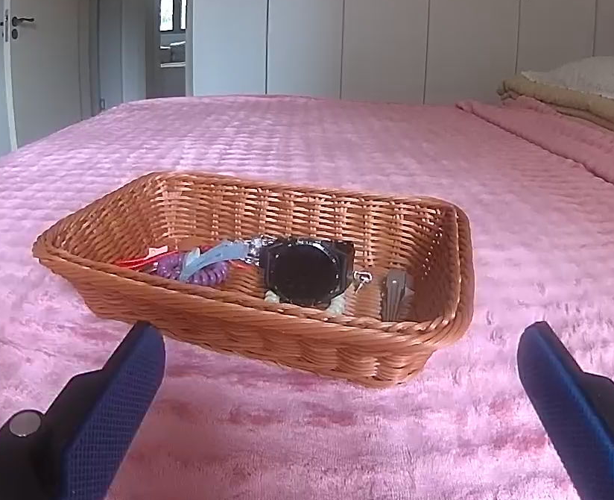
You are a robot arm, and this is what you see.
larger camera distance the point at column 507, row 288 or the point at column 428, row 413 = the point at column 507, row 288
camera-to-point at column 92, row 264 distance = 26.0 cm
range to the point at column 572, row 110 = 107.2 cm
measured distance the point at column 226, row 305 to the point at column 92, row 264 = 9.7 cm
